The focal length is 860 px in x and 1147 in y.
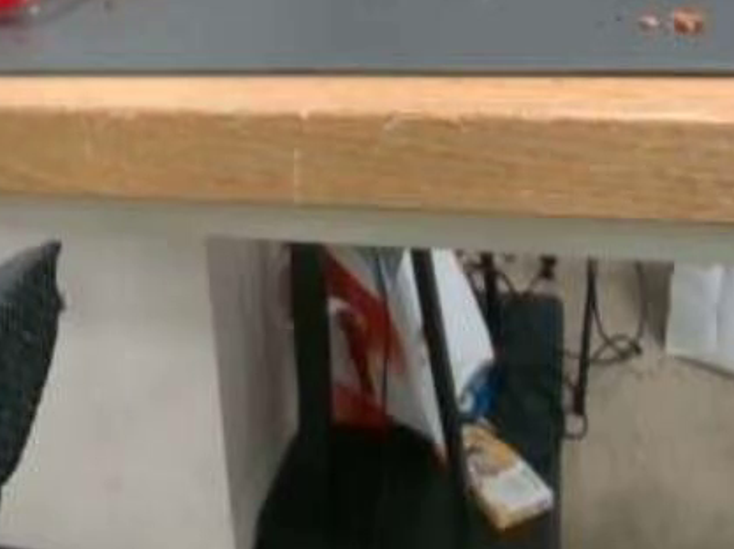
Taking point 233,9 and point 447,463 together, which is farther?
point 447,463

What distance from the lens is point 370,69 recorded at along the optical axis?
0.846 ft

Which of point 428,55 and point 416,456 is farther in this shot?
point 416,456

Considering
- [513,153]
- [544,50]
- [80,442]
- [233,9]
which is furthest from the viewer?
[80,442]

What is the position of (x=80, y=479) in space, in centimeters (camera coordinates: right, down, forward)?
(-41.5, 22.0, 121.3)

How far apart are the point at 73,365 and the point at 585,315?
3.472ft

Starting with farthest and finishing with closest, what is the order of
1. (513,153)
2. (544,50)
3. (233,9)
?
(233,9) > (544,50) > (513,153)

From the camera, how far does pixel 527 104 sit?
22.1 cm

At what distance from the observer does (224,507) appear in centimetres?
116.5

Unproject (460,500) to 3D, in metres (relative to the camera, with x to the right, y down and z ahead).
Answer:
(0.129, 0.244, 1.249)

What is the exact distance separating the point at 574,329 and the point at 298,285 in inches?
28.93

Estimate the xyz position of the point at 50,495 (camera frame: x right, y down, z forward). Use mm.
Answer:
(-468, 242, 1237)

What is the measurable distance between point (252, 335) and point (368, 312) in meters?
0.18

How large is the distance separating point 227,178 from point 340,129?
3.6 centimetres

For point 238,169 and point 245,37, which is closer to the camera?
point 238,169

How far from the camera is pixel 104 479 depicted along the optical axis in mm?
1202

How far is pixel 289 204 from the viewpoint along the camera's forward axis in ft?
0.79

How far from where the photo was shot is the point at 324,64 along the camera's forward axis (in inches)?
10.44

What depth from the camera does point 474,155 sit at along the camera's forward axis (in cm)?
22.3

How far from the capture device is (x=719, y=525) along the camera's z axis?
1.32 meters

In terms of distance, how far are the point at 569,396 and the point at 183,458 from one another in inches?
29.93

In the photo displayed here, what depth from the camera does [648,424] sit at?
1.52m

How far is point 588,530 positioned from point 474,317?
29.8 cm
